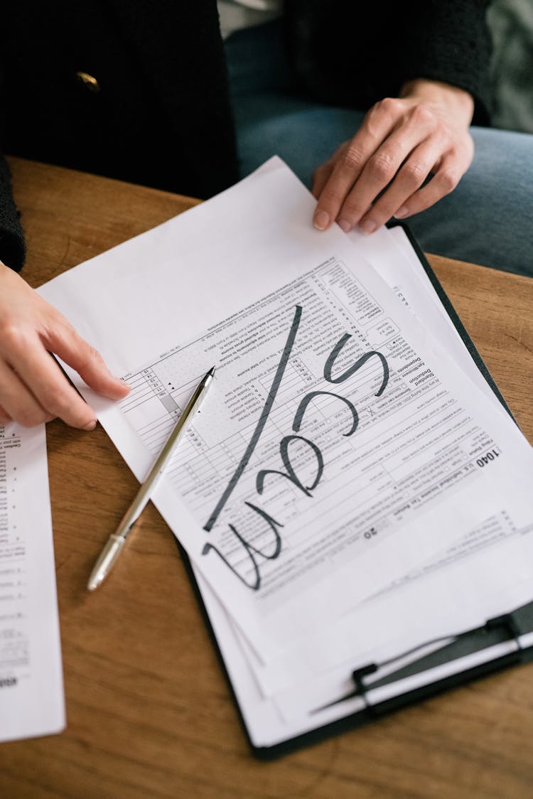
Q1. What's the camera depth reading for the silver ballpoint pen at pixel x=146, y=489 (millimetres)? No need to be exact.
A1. Its depth is about 441 mm.

